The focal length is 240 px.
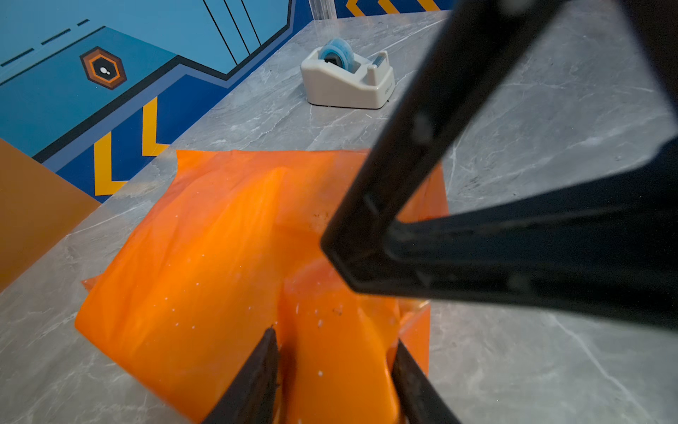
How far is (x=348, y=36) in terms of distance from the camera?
445 millimetres

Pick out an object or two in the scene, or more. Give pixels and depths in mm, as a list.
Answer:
- white tape dispenser (346, 79): 290 mm
- wrapping paper (206, 257): 124 mm

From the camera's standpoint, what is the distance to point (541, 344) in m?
0.135

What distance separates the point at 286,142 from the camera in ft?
1.007

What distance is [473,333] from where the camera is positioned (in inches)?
5.75

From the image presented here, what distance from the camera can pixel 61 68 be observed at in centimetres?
29.4

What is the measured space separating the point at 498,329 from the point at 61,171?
0.509 m

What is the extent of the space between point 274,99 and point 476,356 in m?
0.385

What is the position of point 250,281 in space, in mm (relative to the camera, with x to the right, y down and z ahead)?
(-39, 33, 113)

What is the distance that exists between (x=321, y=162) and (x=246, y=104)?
12.63 inches

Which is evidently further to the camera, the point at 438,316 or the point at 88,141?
the point at 88,141

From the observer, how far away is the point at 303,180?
0.439ft

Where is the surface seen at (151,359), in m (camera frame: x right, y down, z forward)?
(-0.084, 0.066, 0.110)

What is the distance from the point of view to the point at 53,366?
8.21 inches

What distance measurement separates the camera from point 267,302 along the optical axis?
0.105 metres

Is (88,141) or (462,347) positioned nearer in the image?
(462,347)

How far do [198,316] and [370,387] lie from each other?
8.5cm

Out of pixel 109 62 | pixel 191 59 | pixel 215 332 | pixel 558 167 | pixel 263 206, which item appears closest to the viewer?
pixel 215 332
